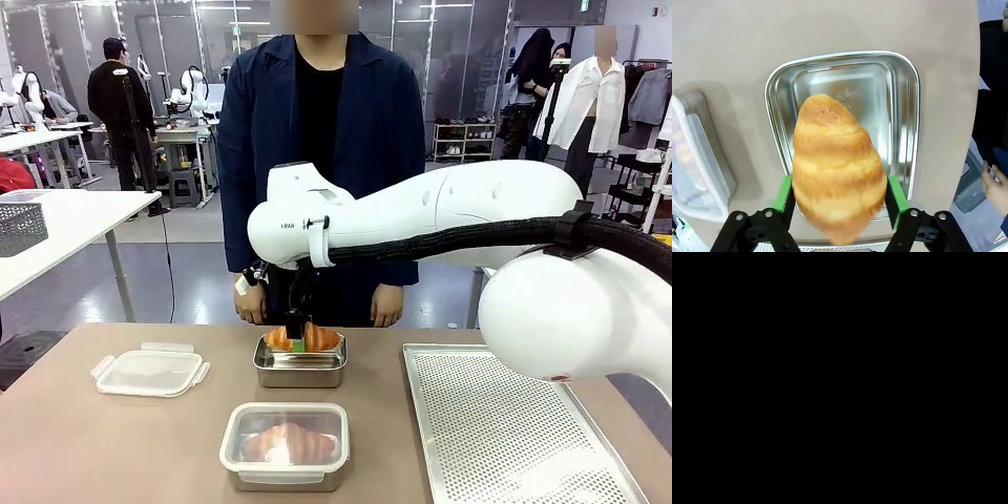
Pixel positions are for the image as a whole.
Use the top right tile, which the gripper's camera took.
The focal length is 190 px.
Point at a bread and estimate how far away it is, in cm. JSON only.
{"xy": [837, 173], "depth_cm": 10.0}
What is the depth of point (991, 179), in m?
0.314
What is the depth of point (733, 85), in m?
0.198
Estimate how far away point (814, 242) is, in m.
0.316
